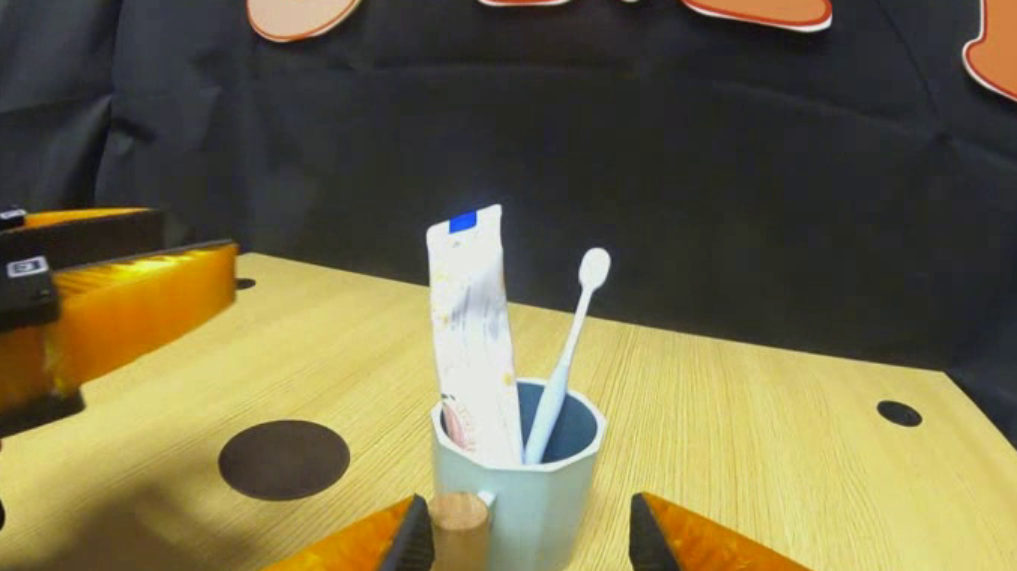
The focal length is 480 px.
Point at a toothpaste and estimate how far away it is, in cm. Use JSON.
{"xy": [463, 409], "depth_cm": 19.9}
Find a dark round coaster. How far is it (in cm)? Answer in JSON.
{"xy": [283, 459], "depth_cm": 28.3}
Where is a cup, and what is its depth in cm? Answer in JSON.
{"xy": [529, 492], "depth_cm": 17.5}
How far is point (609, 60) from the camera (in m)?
0.402
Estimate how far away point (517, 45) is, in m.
0.421
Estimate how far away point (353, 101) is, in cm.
51.5
